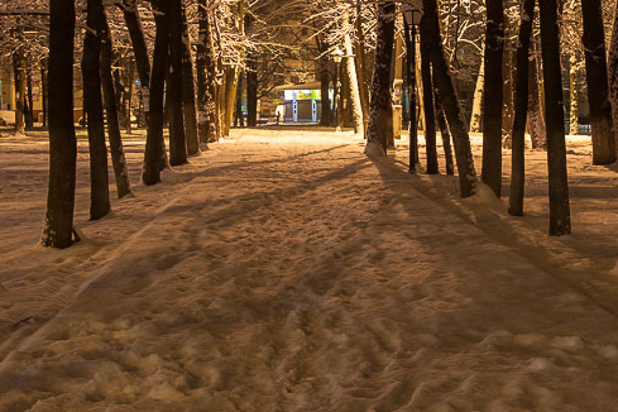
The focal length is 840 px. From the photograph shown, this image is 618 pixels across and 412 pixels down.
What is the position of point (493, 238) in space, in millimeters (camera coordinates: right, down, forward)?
(2163, 369, 9840)

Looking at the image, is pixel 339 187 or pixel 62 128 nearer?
pixel 62 128

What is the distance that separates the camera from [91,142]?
1295 centimetres

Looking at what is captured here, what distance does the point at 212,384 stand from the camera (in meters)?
5.52

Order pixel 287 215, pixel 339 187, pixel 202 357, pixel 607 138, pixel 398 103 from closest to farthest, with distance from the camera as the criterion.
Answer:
pixel 202 357, pixel 287 215, pixel 339 187, pixel 607 138, pixel 398 103

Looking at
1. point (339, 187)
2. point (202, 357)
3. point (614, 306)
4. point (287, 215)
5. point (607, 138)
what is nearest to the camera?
point (202, 357)

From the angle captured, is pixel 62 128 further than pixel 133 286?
Yes

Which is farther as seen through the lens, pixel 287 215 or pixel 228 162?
pixel 228 162

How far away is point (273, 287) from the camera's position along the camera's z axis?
26.6 feet

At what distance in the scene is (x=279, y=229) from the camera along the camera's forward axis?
1124 cm

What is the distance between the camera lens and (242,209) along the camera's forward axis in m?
12.9

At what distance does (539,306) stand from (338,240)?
12.7 feet

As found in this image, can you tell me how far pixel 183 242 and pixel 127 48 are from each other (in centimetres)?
3106

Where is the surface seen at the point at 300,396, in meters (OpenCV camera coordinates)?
(-0.05, 1.18, 5.38)

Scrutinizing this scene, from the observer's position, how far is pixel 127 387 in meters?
5.41

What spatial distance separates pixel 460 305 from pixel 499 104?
7.48m

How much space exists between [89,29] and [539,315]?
9.07 meters

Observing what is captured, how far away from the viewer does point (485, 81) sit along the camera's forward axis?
14.0m

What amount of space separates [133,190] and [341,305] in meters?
10.3

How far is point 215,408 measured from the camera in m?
5.18

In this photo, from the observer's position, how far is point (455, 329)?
6359 millimetres

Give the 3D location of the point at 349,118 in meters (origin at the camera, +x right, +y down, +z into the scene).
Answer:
(2.38, -5.17, 48.79)

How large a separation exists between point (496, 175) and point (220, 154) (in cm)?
1269
